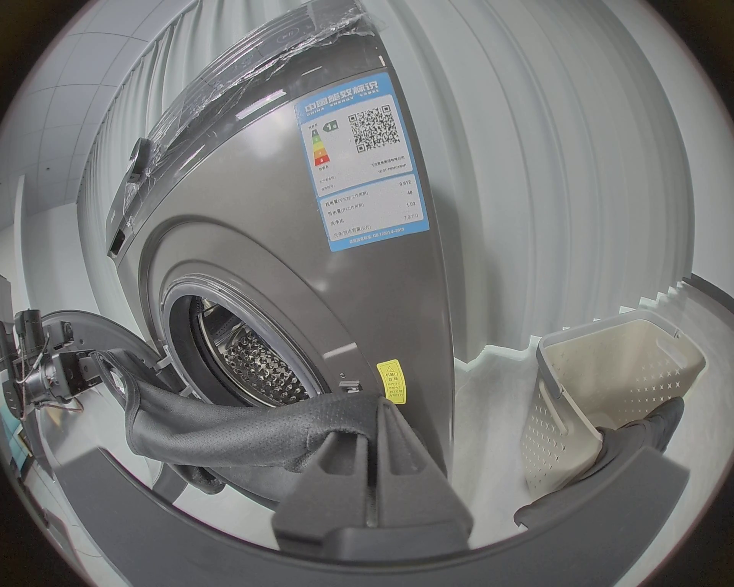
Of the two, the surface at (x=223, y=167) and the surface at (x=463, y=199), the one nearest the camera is the surface at (x=223, y=167).
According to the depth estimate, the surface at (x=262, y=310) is 0.180m from the camera.
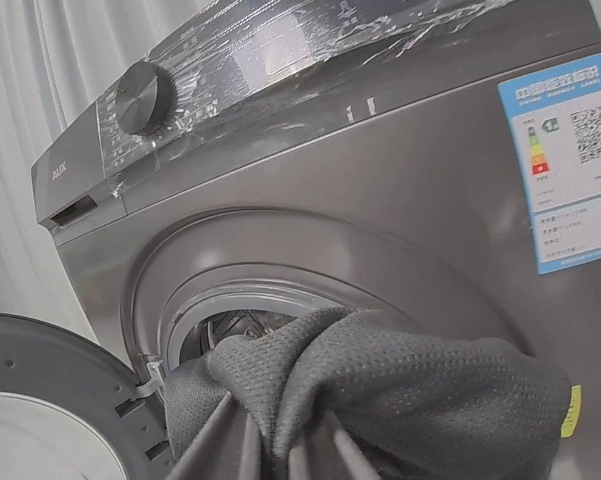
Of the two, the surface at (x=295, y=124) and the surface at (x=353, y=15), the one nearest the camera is the surface at (x=353, y=15).
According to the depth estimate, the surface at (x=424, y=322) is 0.215m from the camera.
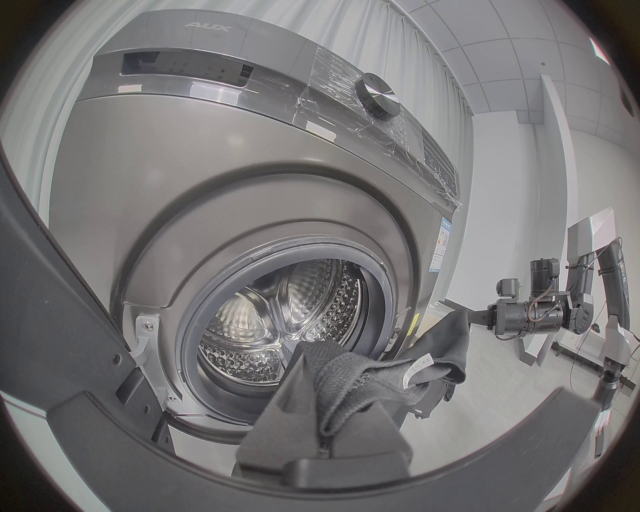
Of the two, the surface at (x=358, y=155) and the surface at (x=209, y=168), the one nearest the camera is the surface at (x=209, y=168).
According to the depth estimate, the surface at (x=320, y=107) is 0.126m from the camera.
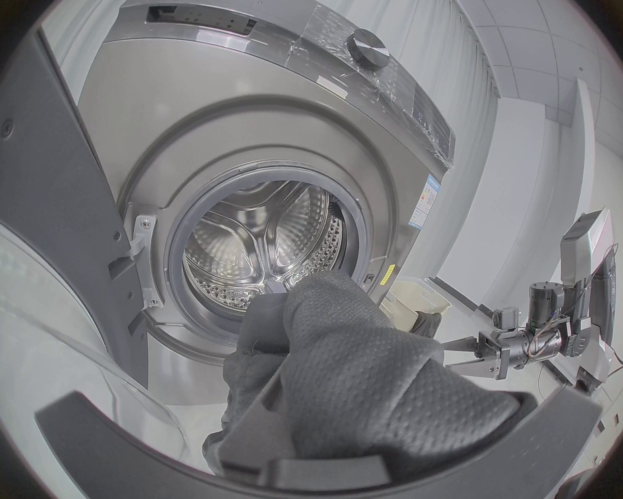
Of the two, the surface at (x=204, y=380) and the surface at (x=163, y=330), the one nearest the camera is the surface at (x=163, y=330).
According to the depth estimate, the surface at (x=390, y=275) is 0.393m from the camera.
